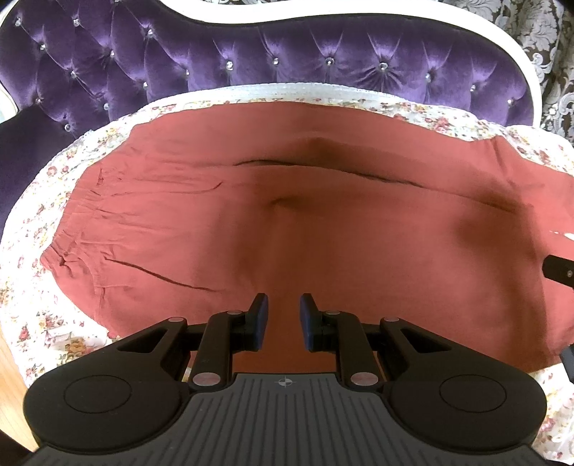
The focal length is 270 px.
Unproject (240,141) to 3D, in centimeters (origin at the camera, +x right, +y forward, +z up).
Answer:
(-5.5, 31.3, 12.1)

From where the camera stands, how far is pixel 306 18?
1.236 feet

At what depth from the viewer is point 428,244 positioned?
237 mm

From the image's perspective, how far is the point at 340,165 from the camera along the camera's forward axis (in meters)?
0.261

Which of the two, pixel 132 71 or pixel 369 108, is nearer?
pixel 369 108

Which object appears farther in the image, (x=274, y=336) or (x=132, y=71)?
(x=132, y=71)

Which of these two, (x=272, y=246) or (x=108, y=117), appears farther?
(x=108, y=117)

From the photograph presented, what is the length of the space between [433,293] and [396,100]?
1.222ft

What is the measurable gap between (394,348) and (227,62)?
0.570 meters

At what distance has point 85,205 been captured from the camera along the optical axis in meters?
0.300

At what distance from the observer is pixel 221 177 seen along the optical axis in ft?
0.922

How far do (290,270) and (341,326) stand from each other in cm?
14.5

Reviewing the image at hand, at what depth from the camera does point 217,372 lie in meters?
0.062

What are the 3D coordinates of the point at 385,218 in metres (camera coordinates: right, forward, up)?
(0.100, 0.252, 0.020)

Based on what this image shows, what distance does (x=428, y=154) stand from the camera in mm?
317

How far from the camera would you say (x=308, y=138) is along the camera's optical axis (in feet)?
0.867

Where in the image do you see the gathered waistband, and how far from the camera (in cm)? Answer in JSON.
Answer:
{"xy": [71, 236], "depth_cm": 27.3}

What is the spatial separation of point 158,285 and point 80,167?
35.1cm
